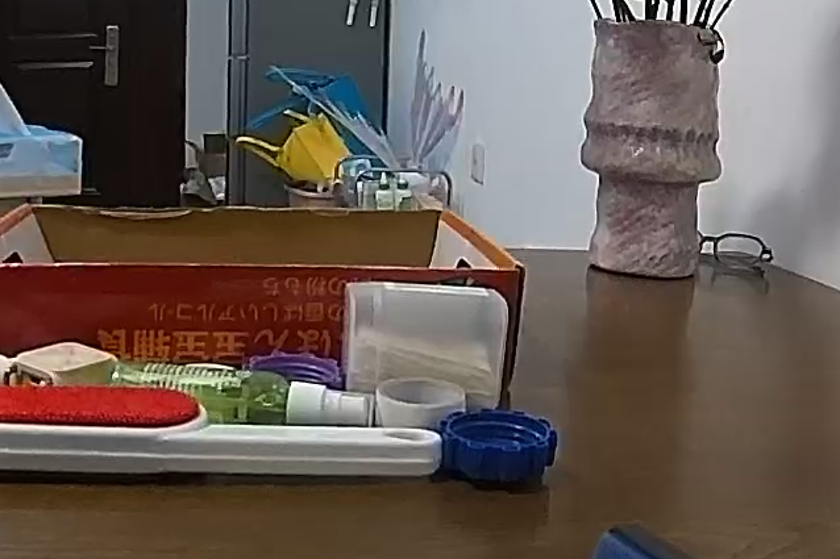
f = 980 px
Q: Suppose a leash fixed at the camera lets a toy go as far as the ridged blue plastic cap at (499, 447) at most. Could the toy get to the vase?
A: No
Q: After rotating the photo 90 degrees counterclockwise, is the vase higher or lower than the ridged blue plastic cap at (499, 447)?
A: Higher
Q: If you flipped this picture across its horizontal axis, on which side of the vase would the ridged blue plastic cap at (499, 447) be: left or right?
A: Left
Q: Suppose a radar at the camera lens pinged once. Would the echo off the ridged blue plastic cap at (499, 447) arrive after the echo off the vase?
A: No
